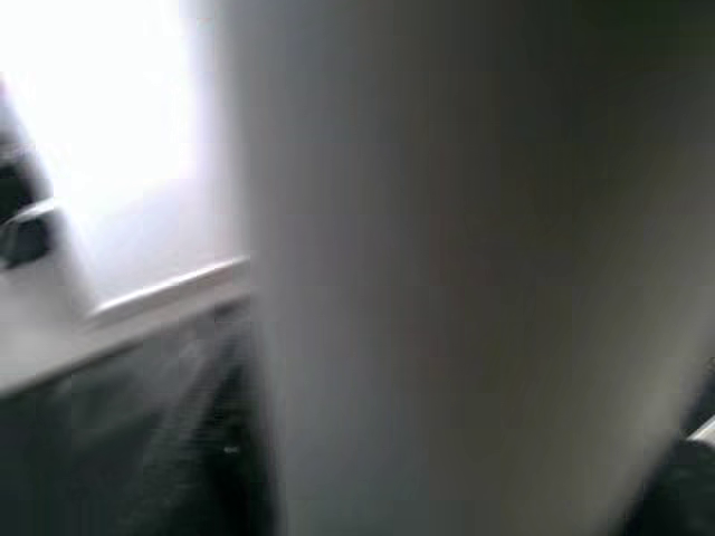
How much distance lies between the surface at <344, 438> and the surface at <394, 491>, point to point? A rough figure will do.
around 1 centimeter
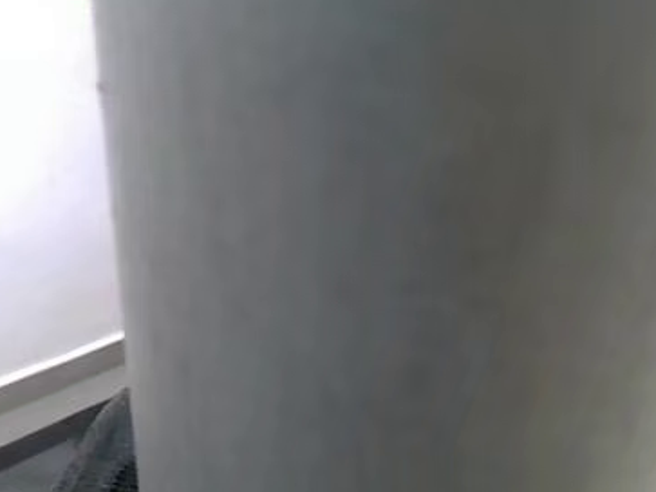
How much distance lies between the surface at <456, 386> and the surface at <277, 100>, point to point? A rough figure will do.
around 2 centimeters
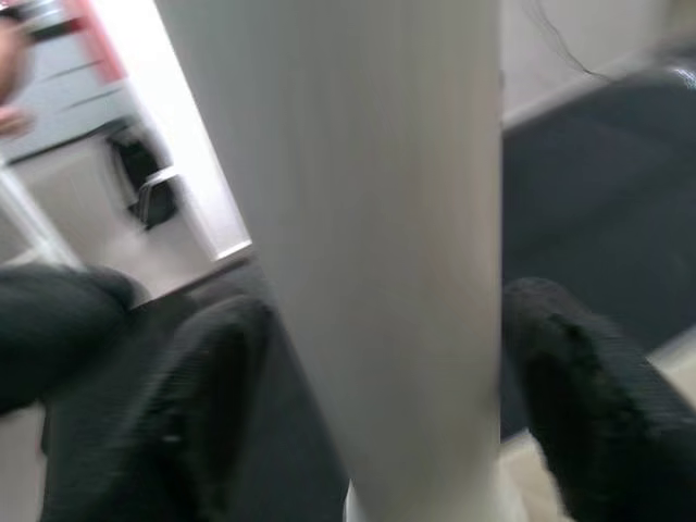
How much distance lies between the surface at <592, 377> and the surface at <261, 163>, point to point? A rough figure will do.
around 5 centimeters
